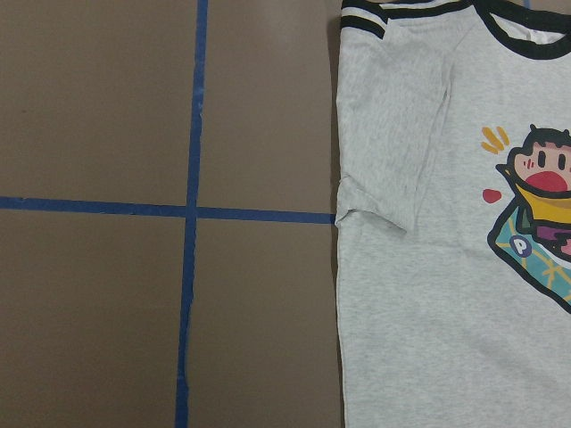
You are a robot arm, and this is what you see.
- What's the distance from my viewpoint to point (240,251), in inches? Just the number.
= 14.3
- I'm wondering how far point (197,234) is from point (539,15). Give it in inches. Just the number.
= 19.6
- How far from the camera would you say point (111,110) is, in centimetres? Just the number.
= 36.5
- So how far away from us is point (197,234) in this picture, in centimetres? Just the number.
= 35.9
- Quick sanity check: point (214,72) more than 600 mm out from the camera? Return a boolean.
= false
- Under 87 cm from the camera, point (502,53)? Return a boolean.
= true
